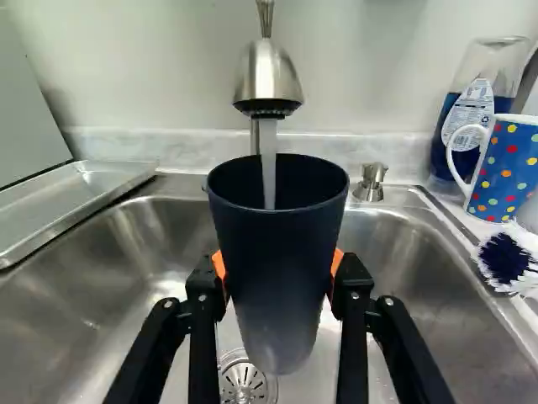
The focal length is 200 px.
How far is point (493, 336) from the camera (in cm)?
18.0
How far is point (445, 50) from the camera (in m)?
0.328
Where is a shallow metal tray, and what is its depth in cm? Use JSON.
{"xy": [47, 204], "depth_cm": 34.6}
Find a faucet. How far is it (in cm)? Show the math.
Pixel: (267, 93)
Opposite edges: (236, 83), (292, 65)
Apparent size = sqrt((292 - 236)**2 + (83 - 65)**2) = 59 px
Real size ~ 4.0 cm
Distance = focal length * real size / apparent size = 200 * 4.0 / 59 = 13.6 cm
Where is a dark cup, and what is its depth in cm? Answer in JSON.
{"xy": [279, 250], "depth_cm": 8.7}
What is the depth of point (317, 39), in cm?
34.8
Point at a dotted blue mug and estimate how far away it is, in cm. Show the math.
Pixel: (505, 177)
Opposite edges: (492, 119), (492, 221)
Apparent size = 221 - 119 = 102 px
Real size ~ 14.4 cm
Distance = focal length * real size / apparent size = 200 * 14.4 / 102 = 28.2 cm
